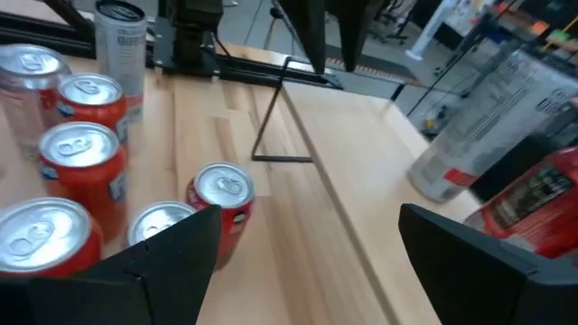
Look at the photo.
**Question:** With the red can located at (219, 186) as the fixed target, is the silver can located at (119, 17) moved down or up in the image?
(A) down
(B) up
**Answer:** (A)

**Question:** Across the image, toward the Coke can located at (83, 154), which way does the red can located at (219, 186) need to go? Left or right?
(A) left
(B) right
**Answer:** (A)

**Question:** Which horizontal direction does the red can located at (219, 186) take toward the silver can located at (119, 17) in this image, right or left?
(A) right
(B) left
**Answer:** (B)

